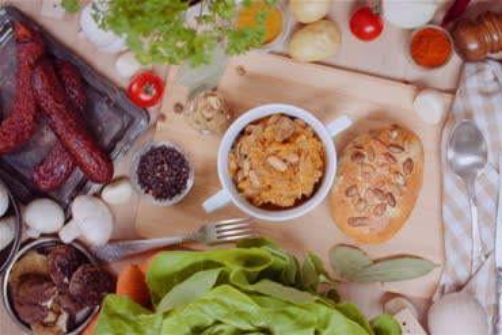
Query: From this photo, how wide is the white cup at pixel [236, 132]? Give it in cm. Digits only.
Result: 12.5
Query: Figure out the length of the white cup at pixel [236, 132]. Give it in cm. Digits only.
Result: 18.4
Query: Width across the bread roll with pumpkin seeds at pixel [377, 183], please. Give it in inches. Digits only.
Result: 3.6
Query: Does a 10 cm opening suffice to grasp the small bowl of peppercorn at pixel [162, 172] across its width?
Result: Yes.
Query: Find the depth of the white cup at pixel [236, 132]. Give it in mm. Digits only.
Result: 937
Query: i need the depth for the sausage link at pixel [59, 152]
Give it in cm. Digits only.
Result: 97.3
